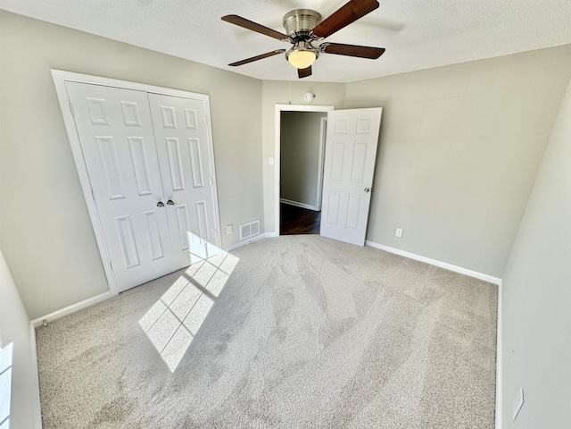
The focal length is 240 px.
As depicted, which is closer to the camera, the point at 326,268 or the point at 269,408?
the point at 269,408

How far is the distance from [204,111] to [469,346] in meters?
3.41

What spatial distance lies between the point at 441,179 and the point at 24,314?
4215 millimetres

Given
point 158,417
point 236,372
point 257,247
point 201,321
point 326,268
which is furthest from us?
point 257,247

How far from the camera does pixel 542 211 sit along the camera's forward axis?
5.80 ft

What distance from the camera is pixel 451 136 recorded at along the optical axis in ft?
8.79

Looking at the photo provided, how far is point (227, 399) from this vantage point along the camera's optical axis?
1.47m

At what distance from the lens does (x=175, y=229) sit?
2.77m

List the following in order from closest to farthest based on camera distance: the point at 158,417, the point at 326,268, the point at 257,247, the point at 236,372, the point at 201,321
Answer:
the point at 158,417
the point at 236,372
the point at 201,321
the point at 326,268
the point at 257,247

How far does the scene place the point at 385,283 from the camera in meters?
2.69

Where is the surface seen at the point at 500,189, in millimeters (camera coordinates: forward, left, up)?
(2490, -2269, 269)

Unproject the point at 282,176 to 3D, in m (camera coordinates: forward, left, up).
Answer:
(5.77, 0.08, 0.93)

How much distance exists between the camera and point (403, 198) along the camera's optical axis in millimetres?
3186

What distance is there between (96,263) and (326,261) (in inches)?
100

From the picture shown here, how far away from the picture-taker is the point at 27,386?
1281mm

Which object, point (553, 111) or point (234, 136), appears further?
point (234, 136)

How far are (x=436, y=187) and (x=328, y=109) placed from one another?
1828mm

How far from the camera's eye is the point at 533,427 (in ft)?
3.12

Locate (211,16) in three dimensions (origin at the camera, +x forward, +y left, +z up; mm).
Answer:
(1631, 510, 1369)

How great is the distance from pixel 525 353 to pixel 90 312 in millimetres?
3260

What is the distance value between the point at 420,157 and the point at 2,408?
12.2ft

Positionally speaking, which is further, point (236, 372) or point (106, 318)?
point (106, 318)

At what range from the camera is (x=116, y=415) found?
1.38 m
